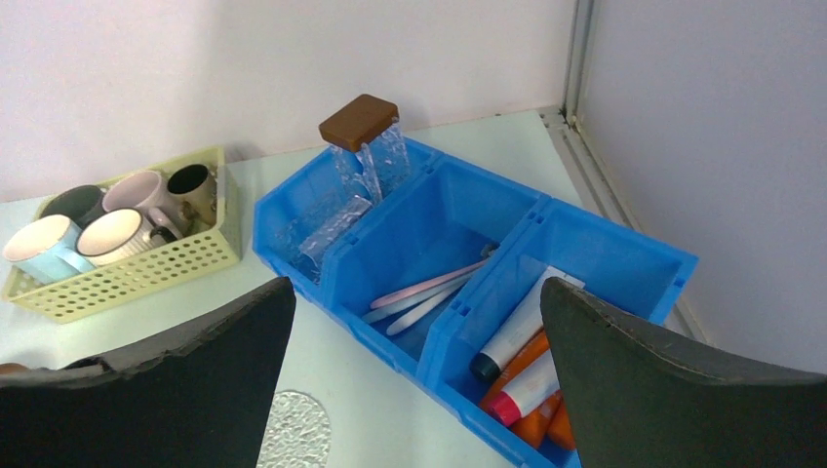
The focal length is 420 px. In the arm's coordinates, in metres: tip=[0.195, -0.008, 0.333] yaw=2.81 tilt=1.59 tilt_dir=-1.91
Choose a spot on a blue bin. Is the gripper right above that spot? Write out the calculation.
Blue bin: pixel (457, 209)
Going straight down, the gripper lands: below the picture
Offset right in the picture: about 0.003 m
Offset up in the picture: about 0.320 m
Picture right, in the arm's axes = (cos(yaw), sin(yaw)) = (cos(2.81), sin(2.81)) = (-0.946, 0.326)
Picture up, in the arm's axes = (-sin(yaw), cos(yaw)) = (-0.326, -0.946)
Move = offset right * picture right + offset up * picture up = 0.003 * (-0.946, 0.326) + 0.320 * (-0.326, -0.946) = (-0.107, -0.302) m
New position = tip + move = (0.195, -0.008) + (-0.107, -0.302) = (0.088, -0.310) m
Distance to move = sqrt((-0.107)^2 + (-0.302)^2) = 0.320 m
Lined up (within 0.02 m)? 0.320 >= 0.02, so no
